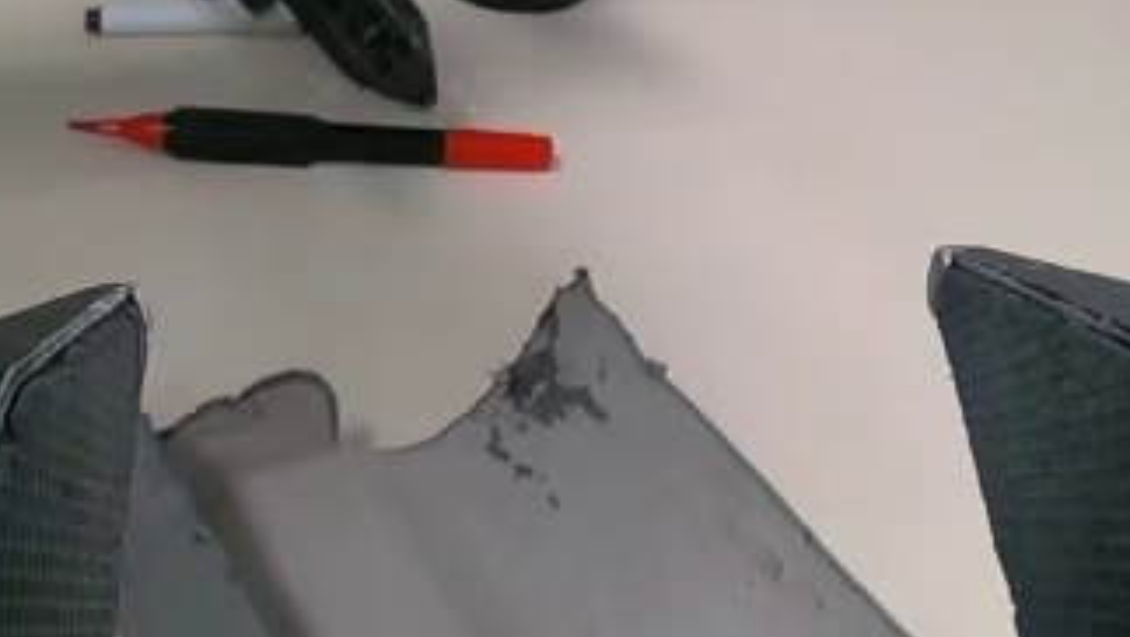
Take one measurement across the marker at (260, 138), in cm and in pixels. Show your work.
Actual span ~ 14.1 cm
Edge pixels: (71, 129), (553, 153)
Span in the image = sqrt((553 - 71)**2 + (153 - 129)**2) = 483 px
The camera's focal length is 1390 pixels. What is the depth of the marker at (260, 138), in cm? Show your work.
Distance from the camera = focal length * actual span / span in the image = 1390 * 14.1 / 483 = 40.6 cm
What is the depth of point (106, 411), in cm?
9.1
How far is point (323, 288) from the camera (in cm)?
35.6
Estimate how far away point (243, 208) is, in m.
0.381
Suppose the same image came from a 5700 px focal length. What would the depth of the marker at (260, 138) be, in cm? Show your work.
Distance from the camera = focal length * actual span / span in the image = 5700 * 14.1 / 483 = 166.4 cm
